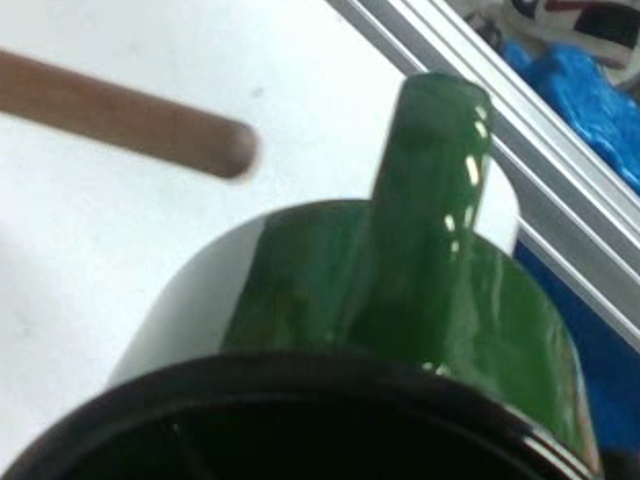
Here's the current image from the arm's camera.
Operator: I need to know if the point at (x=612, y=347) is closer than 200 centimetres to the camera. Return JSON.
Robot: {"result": true}
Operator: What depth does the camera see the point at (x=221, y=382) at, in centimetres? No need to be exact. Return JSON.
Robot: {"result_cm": 12}
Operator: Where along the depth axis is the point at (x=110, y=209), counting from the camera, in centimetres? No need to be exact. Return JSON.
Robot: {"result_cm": 43}
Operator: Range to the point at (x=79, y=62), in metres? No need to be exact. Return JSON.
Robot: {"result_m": 0.46}
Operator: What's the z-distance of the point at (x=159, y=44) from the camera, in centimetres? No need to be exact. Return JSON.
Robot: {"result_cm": 50}
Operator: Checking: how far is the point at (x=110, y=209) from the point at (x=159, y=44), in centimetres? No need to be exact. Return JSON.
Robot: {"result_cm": 10}
